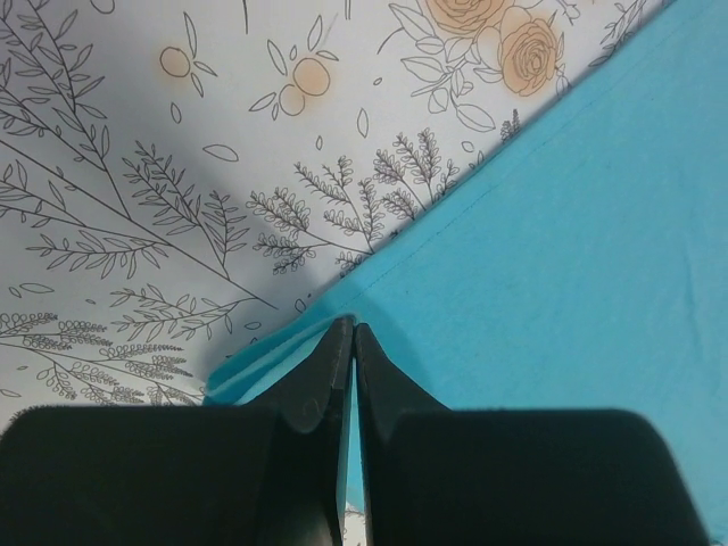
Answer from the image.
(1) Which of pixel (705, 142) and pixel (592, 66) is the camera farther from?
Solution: pixel (705, 142)
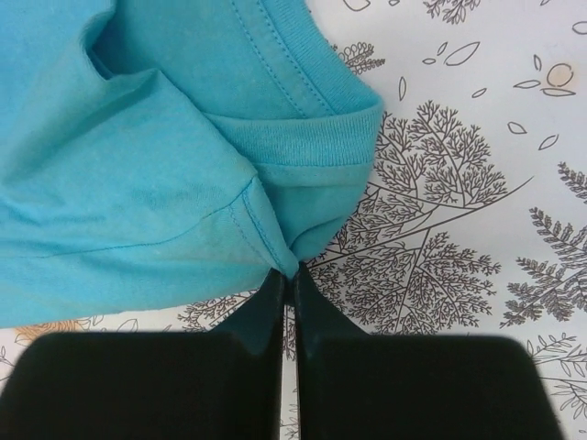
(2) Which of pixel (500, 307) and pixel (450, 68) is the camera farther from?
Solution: pixel (500, 307)
